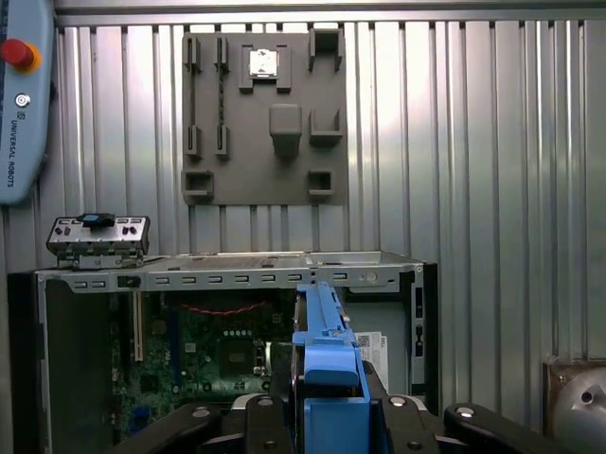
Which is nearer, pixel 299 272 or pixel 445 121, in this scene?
pixel 299 272

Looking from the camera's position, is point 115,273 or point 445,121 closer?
point 115,273

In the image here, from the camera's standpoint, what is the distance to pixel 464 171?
492 millimetres

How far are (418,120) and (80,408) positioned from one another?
0.514 metres

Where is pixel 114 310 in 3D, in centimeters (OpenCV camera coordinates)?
(-23.5, 9.8, 46.3)

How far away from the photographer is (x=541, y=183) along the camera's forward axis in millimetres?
495

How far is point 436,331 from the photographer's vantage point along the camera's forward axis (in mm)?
319

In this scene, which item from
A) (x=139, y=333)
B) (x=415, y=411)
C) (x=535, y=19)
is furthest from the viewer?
(x=535, y=19)

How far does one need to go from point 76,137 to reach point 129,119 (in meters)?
0.072

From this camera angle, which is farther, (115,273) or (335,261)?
(335,261)

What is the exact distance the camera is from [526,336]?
497 millimetres

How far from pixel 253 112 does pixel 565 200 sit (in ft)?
1.411

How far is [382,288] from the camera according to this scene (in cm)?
31.6

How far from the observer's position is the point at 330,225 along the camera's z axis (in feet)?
1.597

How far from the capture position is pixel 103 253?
13.98 inches

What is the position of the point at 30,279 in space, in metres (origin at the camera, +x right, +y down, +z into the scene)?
(-0.227, 0.040, 0.309)

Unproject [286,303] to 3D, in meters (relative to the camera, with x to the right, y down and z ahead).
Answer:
(-0.021, 0.089, 0.467)

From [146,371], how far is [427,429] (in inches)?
17.54

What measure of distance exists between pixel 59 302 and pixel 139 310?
0.125 meters

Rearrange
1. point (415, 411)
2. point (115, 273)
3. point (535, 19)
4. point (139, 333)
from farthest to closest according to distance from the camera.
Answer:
1. point (535, 19)
2. point (139, 333)
3. point (115, 273)
4. point (415, 411)

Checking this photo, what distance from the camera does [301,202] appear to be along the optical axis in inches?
18.91

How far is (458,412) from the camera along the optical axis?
0.341ft

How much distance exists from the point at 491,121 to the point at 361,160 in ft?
0.598
